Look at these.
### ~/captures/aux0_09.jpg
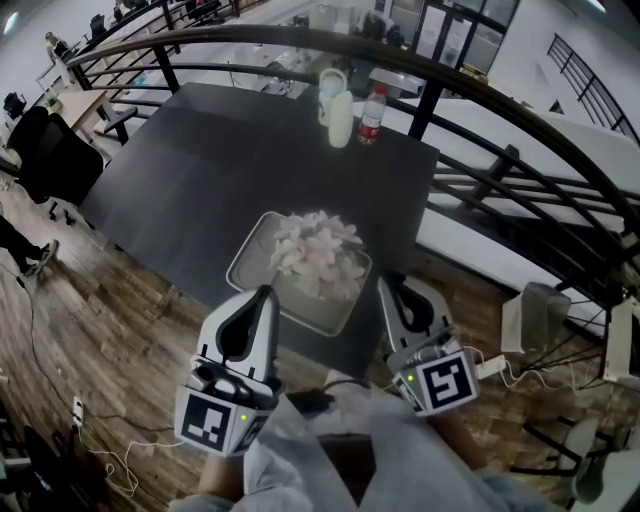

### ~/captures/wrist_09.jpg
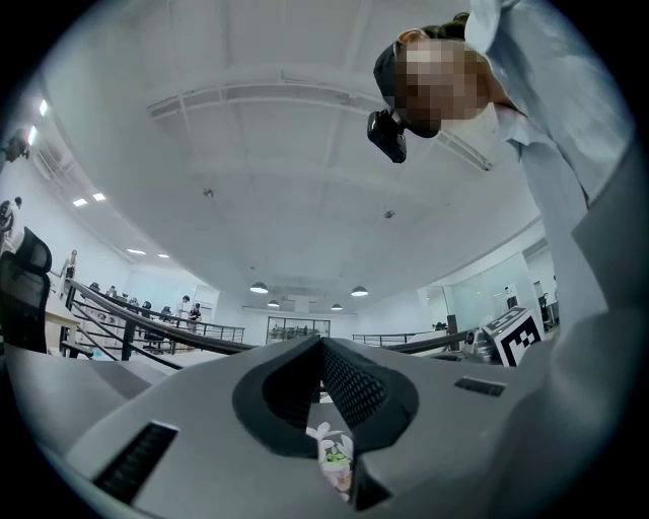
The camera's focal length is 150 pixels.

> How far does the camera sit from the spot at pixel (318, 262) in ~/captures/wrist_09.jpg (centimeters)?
The spot at pixel (318, 262) in ~/captures/wrist_09.jpg is at a depth of 512 centimeters.
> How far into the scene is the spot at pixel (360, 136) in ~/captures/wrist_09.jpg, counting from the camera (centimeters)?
The spot at pixel (360, 136) in ~/captures/wrist_09.jpg has a depth from the camera of 191 centimeters.
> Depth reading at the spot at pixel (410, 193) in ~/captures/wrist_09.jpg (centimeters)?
In camera coordinates, the spot at pixel (410, 193) in ~/captures/wrist_09.jpg has a depth of 275 centimeters.
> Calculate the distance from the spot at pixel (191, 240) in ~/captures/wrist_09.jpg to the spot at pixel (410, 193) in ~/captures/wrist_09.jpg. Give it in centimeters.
A straight line from the spot at pixel (191, 240) in ~/captures/wrist_09.jpg to the spot at pixel (410, 193) in ~/captures/wrist_09.jpg would be 491 centimeters long.
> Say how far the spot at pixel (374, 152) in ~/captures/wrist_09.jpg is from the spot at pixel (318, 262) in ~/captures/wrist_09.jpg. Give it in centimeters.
Going straight from the spot at pixel (374, 152) in ~/captures/wrist_09.jpg to the spot at pixel (318, 262) in ~/captures/wrist_09.jpg covers 365 centimeters.
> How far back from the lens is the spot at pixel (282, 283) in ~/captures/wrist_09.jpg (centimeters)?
As far as I can tell, the spot at pixel (282, 283) in ~/captures/wrist_09.jpg is 666 centimeters from the camera.
